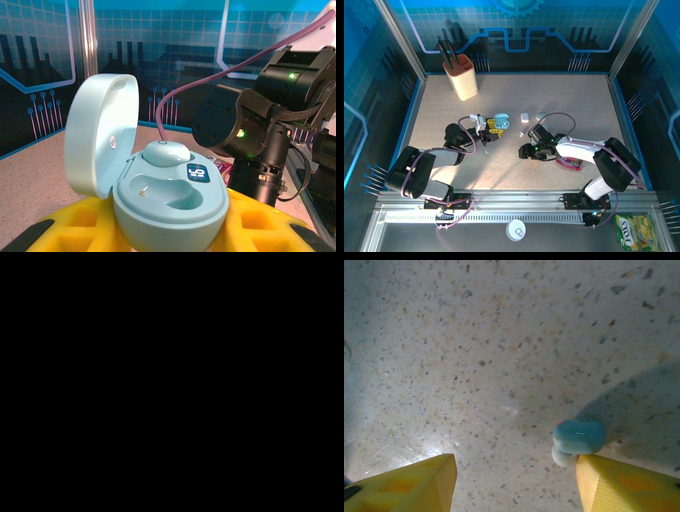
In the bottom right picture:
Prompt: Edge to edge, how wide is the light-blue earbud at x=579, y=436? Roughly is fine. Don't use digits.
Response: sixteen millimetres

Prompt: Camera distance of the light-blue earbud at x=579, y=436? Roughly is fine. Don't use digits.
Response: eighty-six millimetres

